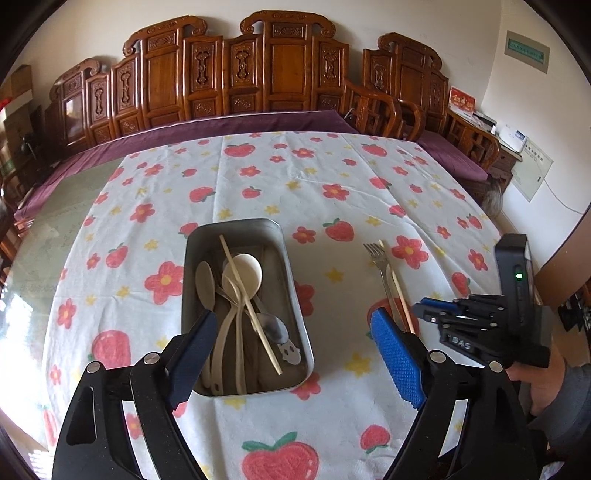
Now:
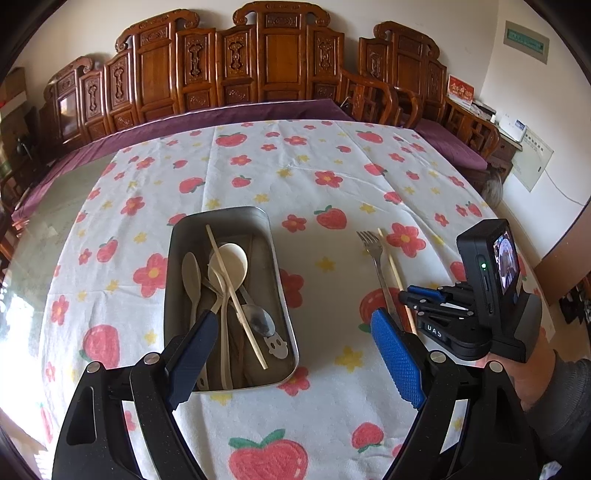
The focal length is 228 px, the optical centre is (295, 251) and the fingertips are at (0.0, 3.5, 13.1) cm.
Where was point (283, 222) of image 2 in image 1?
[294, 234]
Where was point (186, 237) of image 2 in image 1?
[200, 246]
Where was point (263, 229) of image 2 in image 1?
[276, 241]
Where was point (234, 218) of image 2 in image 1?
[247, 229]
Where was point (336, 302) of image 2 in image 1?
[345, 311]
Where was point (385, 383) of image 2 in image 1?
[391, 387]
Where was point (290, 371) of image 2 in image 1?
[302, 376]
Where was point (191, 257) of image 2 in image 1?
[205, 266]
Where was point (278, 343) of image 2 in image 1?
[291, 349]
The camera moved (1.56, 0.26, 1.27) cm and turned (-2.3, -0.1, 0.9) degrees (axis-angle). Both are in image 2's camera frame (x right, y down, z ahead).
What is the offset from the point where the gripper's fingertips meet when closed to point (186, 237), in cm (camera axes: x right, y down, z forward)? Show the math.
Match in image 1: (200, 246)
Lens distortion: too large to triangulate
Depth ≈ 27.3 cm
Right of the camera ≈ -14.2 cm
Down from the camera ≈ -1.8 cm
From the fingertips = (right, down, depth) − fingertips = (-14.2, -1.8, 27.3) − (0.0, 3.5, 13.1) = (-14.2, -5.3, 14.2) cm
Is that point where the fingertips would close? no
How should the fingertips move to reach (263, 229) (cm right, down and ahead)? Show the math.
Match in image 1: (276, 241)
Lens distortion: small
Corrected for the turn = (276, 241) rotated by (2.3, 0.1, -0.9) degrees = (276, 232)
Shift in x = 276 − 263 = 13 px
Pixels from centre = 276 − 295 = -19 px
Depth = (focal length × move right − pixels from centre × move ahead) / shift = (228 × 1.56 − (-19) × 1.27) / 13 = (355.68 − (-24.13)) / 13 = 379.81 / 13 = 29.2 cm
Right of the camera = (x − centre x) × depth / focal length = (263 − 295) × 29.2 / 228 = -4.1 cm
Down from the camera = (y − centre y) × depth / focal length = (229 − 251) × 29.2 / 228 = -2.8 cm
From the fingertips = (right, down, depth) − fingertips = (-4.1, -2.8, 29.2) − (0.0, 3.5, 13.1) = (-4.1, -6.3, 16.1) cm
Is that point where the fingertips would close? no
